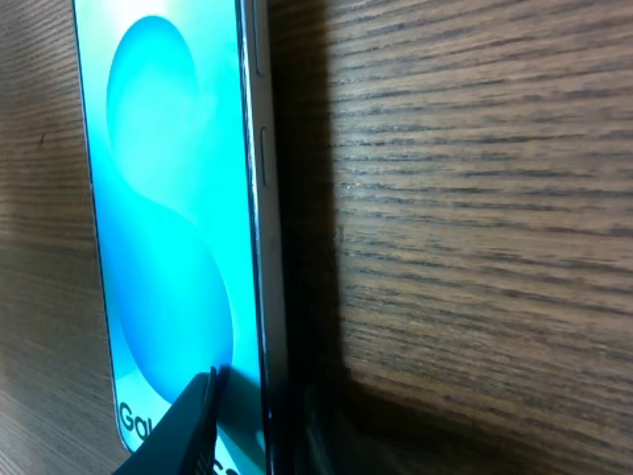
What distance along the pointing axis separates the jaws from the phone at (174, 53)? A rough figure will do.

3 centimetres

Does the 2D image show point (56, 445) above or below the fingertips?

below

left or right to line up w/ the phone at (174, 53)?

left

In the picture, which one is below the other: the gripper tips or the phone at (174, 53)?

the gripper tips

